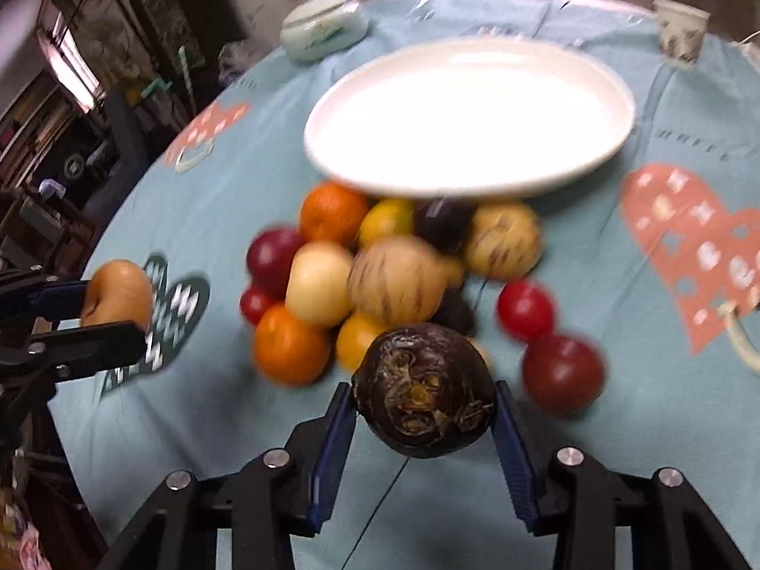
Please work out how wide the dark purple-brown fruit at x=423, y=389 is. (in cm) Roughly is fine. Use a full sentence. The estimated width of the dark purple-brown fruit at x=423, y=389 is 4 cm.
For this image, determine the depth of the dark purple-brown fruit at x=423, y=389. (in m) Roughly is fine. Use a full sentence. Seen from the camera, the dark purple-brown fruit at x=423, y=389 lies at a depth of 0.10 m.
